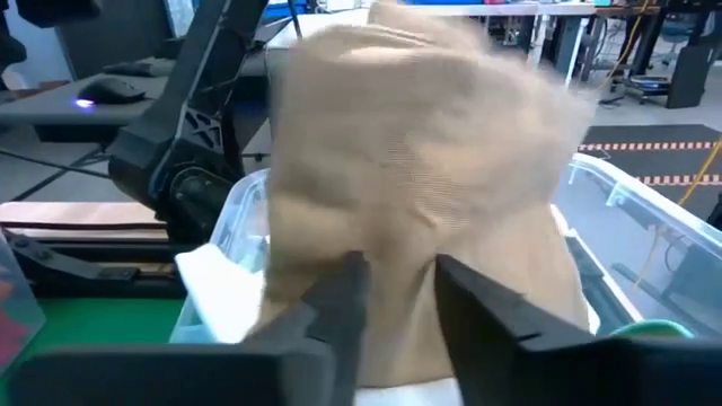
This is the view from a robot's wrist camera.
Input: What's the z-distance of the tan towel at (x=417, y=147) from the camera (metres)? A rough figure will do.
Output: The tan towel at (x=417, y=147) sits about 0.10 m away.
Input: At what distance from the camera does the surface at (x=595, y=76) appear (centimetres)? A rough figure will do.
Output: Its depth is about 430 cm.
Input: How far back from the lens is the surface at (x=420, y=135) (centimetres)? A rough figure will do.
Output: Around 10 cm.
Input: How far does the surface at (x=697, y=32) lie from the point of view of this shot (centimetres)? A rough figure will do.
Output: It's roughly 353 cm from the lens.
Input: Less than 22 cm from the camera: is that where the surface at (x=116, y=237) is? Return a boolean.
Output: False
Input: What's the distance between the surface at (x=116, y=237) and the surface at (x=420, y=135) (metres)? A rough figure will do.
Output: Looks like 0.44 m.
